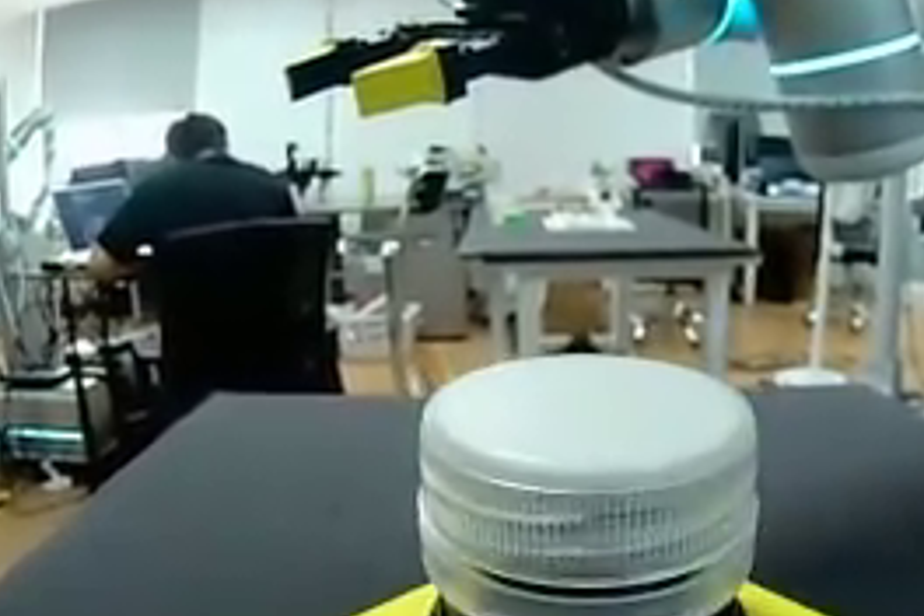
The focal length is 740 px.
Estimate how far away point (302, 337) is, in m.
1.649
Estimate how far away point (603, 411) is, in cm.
9.4
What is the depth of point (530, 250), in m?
1.570
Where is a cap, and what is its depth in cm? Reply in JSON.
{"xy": [589, 484], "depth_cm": 8.0}
